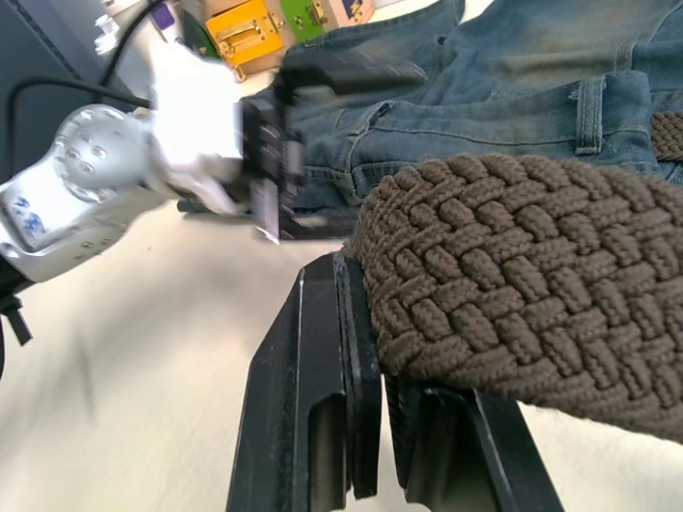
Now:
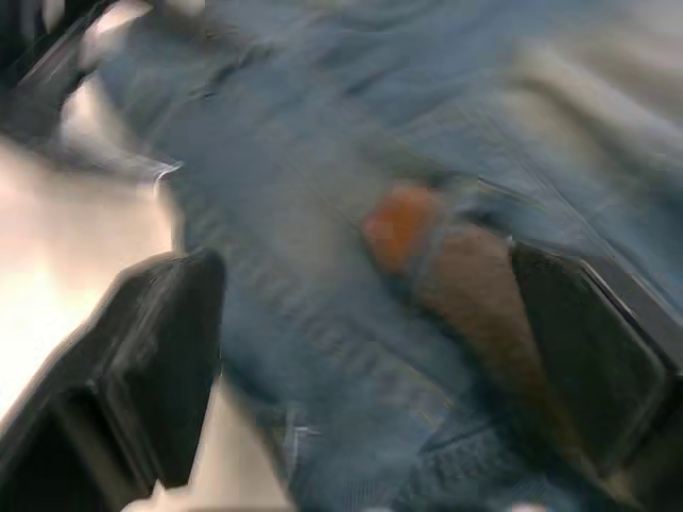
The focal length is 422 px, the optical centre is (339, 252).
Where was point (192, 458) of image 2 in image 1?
on the gripper
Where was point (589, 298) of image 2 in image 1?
on the gripper
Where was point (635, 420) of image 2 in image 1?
on the gripper
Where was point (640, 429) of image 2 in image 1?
on the gripper
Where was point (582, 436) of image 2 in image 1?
on the gripper
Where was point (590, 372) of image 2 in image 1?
on the gripper
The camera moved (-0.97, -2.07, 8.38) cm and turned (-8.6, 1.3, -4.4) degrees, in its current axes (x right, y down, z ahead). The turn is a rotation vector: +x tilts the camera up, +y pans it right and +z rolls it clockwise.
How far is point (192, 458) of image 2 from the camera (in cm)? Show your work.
In image 1: it moves with the camera, so can't triangulate
Depth ≈ 7.3 cm
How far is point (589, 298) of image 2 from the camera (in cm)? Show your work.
In image 1: it moves with the camera, so can't triangulate
Depth ≈ 7.0 cm
